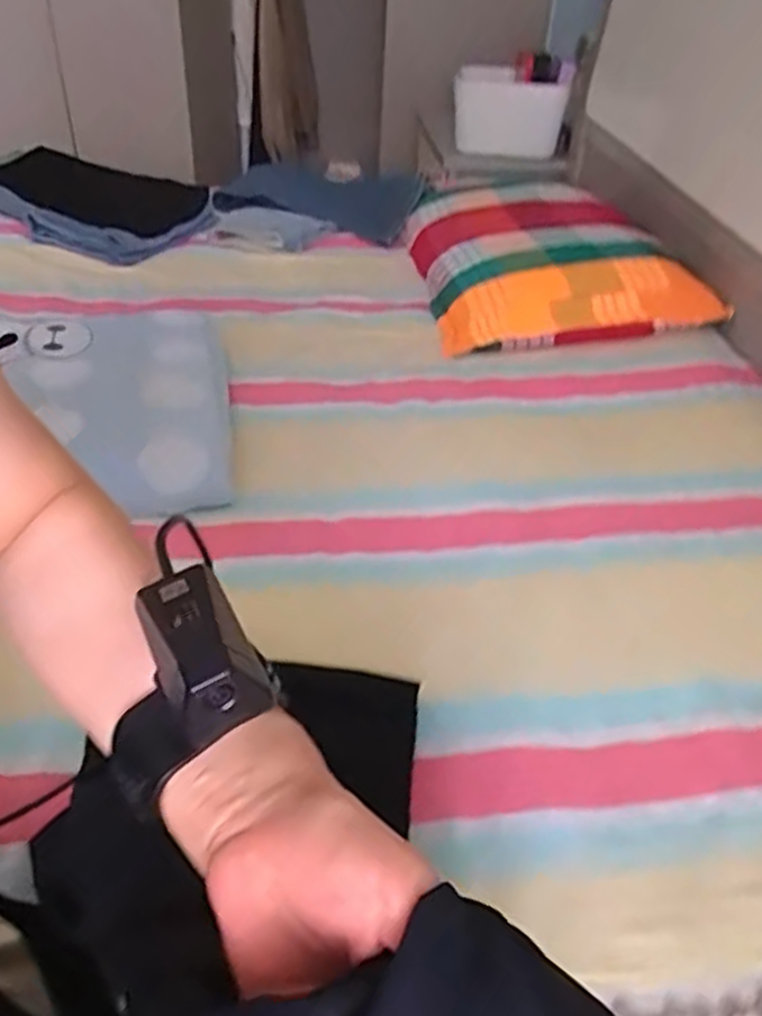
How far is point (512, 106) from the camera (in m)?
1.610
